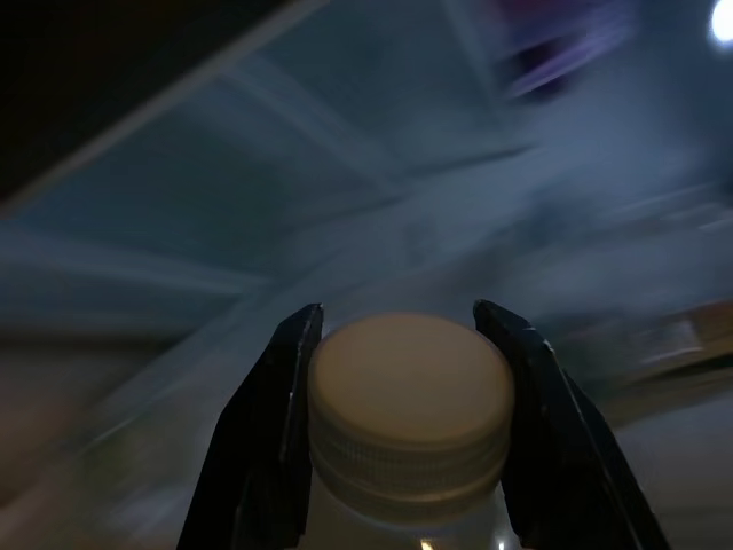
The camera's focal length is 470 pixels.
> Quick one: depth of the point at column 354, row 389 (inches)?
2.9 in
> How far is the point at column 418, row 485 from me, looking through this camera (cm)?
6.7 cm
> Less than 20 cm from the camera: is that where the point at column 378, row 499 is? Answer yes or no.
yes
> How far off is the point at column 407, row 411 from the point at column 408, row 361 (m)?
0.009 m
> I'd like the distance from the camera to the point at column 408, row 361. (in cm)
7.6 cm
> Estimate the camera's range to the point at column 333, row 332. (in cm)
8.8 cm
